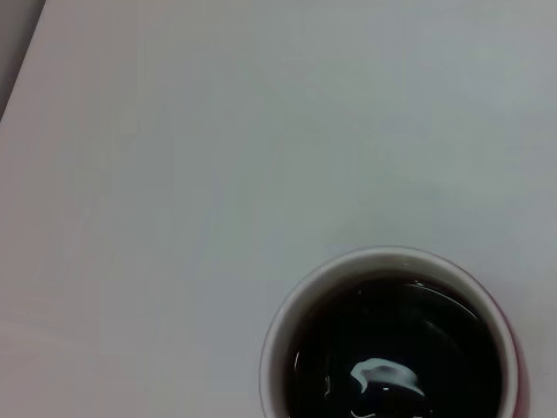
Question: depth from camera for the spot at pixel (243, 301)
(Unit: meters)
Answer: Around 0.33 meters

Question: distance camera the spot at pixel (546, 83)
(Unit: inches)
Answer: Around 13 inches

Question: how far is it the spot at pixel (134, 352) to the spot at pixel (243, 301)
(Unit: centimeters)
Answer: Around 6 centimeters

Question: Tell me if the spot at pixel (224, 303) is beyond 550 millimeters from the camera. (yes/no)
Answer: No

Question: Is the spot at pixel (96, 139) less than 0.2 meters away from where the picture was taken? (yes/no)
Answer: No

